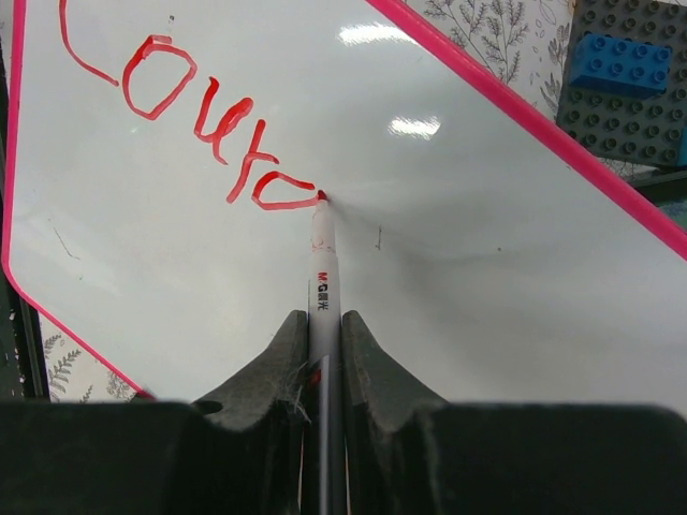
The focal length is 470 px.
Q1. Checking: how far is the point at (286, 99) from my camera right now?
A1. About 16.5 cm

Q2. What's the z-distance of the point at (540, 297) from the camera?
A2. About 16.7 cm

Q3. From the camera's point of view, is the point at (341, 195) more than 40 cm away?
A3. No

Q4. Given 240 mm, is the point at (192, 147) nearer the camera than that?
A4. Yes

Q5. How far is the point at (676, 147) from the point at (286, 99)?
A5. About 35.4 cm

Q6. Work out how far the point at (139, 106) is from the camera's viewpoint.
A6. About 19.5 cm

